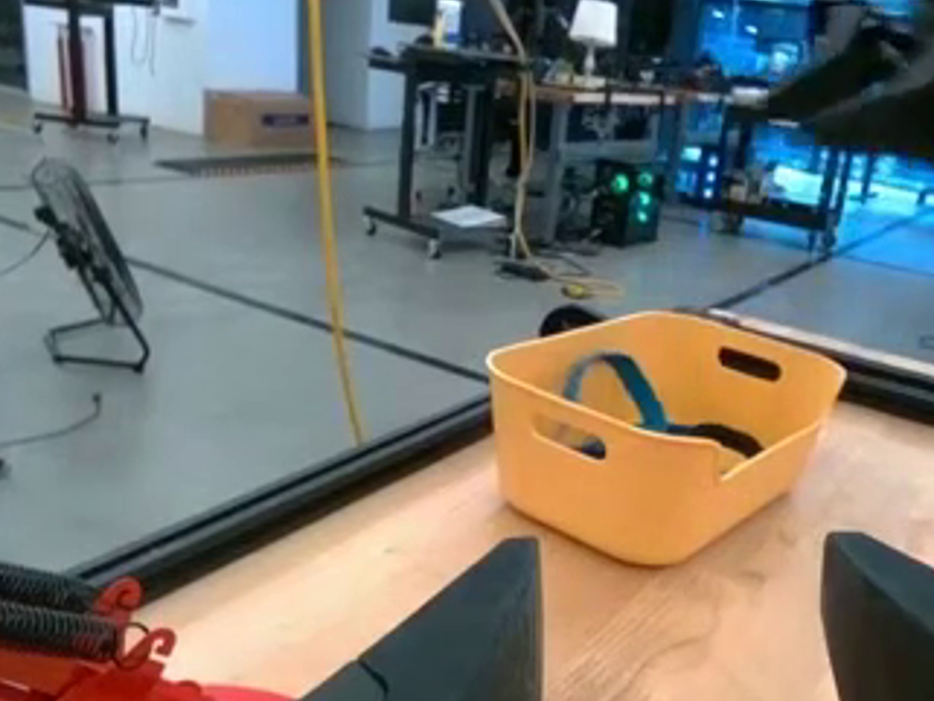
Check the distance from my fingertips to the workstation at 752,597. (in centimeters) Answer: Estimated at 36.0 cm.
